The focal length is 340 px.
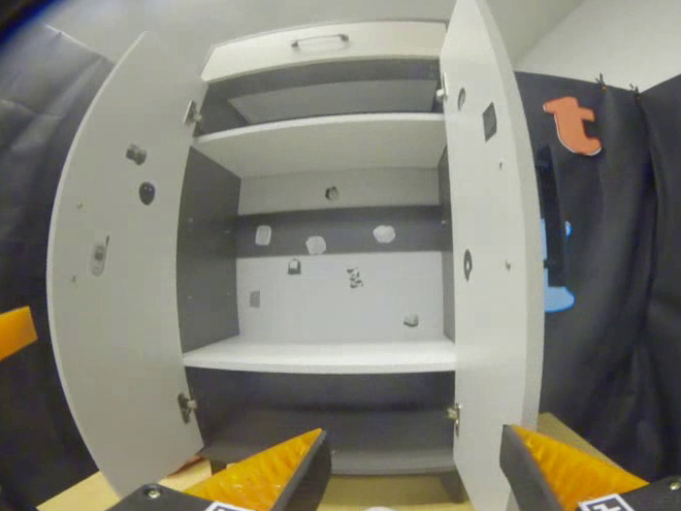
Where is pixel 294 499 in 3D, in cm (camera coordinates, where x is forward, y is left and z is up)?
(8.8, 2.3, -9.7)

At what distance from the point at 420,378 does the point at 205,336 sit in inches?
19.51

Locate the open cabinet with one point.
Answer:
(326, 354)

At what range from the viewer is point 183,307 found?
57.0cm

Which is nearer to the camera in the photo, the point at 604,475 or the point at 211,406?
the point at 604,475

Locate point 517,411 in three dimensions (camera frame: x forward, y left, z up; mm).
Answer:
(197, -131, -134)

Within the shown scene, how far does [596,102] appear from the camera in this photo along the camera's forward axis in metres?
0.844

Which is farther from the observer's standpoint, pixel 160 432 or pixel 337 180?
pixel 337 180

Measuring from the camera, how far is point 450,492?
1.333 feet

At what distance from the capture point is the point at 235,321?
813mm

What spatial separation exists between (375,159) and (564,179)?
647 mm

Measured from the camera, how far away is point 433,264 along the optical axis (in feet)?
2.509

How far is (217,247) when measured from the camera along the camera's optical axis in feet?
2.436

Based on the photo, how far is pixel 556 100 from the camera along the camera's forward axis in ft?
2.925

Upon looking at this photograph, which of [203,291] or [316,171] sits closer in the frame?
[203,291]

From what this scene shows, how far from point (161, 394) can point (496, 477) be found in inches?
19.42

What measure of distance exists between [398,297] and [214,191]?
52.6 cm

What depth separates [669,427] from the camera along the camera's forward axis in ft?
1.641
